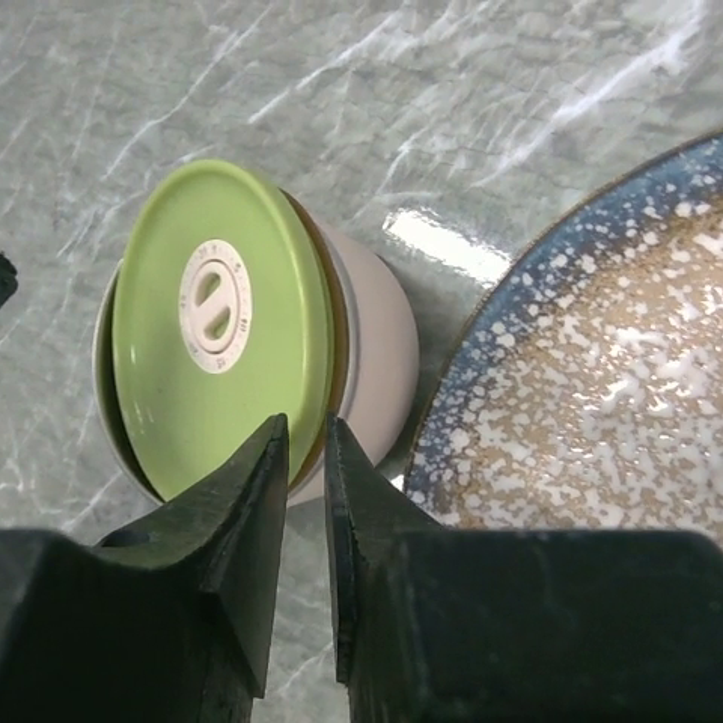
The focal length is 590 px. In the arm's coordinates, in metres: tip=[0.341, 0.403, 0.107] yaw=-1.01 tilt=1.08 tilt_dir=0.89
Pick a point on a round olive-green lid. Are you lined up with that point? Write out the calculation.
Round olive-green lid: at (220, 309)
Spot straight below the gripper: (412, 430)
Offset right in the picture ≈ -0.042 m
Offset up in the picture ≈ 0.038 m
Picture right, in the arm's axes = (cos(yaw), sin(yaw)) = (cos(-1.01), sin(-1.01)) = (0.532, -0.847)
Picture up, in the arm's axes = (-sin(yaw), cos(yaw)) = (0.847, 0.532)
Move = offset right × picture right + offset up × picture up = -0.042 × (0.532, -0.847) + 0.038 × (0.847, 0.532) = (0.010, 0.056) m
Goal = tip + move = (0.341, 0.403) + (0.010, 0.056) = (0.351, 0.459) m
Distance to move = √(0.010² + 0.056²) = 0.057 m
Lined up (within 0.02 m)? 0.057 ≥ 0.02, so no
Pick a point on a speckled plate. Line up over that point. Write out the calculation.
Speckled plate: at (616, 392)
Spot straight below the gripper: (412, 430)
Offset right in the picture ≈ 0.065 m
Offset up in the picture ≈ 0.013 m
Picture right, in the arm's axes = (cos(yaw), sin(yaw)) = (cos(-1.01), sin(-1.01)) = (0.532, -0.847)
Picture up, in the arm's axes = (-sin(yaw), cos(yaw)) = (0.847, 0.532)
Move = offset right × picture right + offset up × picture up = 0.065 × (0.532, -0.847) + 0.013 × (0.847, 0.532) = (0.046, -0.048) m
Goal = tip + move = (0.341, 0.403) + (0.046, -0.048) = (0.387, 0.355) m
Distance to move = √(0.046² + (-0.048)²) = 0.066 m
Lined up to begin with (within 0.02 m)? 0.066 ≥ 0.02, so no
